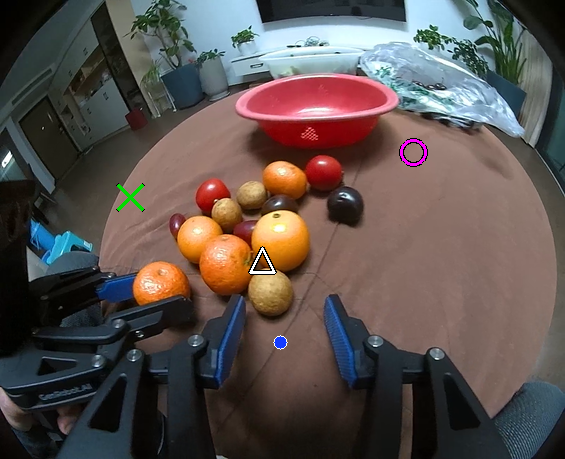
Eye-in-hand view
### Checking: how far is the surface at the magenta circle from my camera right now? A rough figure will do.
201mm

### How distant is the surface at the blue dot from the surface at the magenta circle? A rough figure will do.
238mm

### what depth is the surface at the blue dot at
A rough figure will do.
122mm

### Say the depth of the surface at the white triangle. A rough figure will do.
131mm

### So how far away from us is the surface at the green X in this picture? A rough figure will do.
255mm

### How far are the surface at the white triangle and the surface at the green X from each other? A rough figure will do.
259mm

